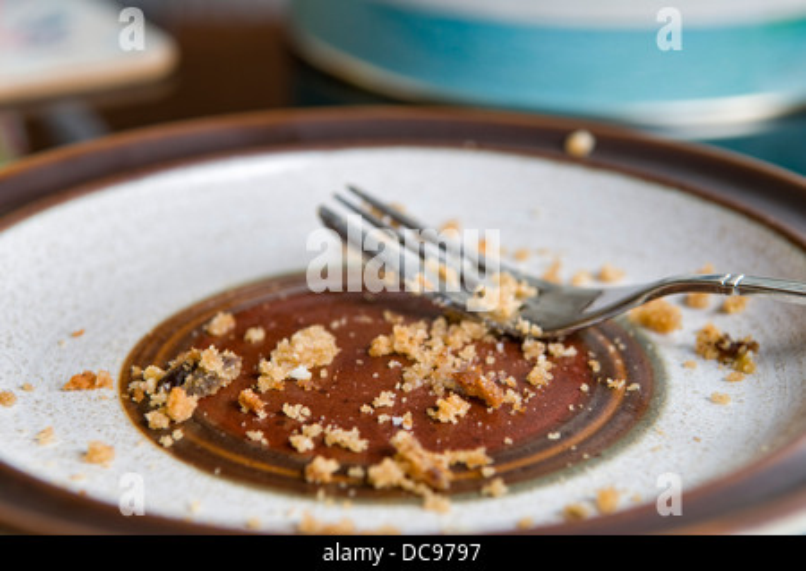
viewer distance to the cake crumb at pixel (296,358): 26 centimeters
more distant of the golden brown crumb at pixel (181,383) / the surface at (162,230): the surface at (162,230)
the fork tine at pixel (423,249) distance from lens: 29 centimeters
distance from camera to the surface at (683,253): 30 centimeters
